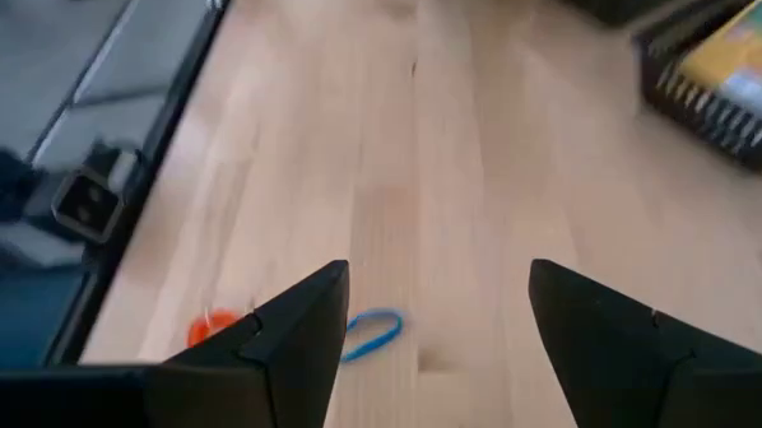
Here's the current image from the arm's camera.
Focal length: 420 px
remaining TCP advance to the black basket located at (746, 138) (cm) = 13.4
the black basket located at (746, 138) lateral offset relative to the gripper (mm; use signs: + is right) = +179
